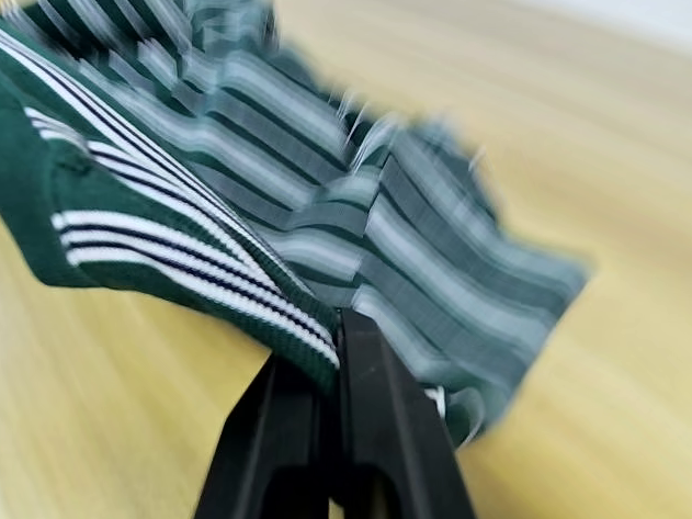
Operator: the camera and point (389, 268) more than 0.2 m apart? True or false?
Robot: False
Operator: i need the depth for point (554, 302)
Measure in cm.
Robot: 15.7 cm
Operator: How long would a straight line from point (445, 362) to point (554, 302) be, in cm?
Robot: 6.2 cm
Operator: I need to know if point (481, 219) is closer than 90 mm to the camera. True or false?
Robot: False
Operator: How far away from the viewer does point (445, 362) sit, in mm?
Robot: 140 mm
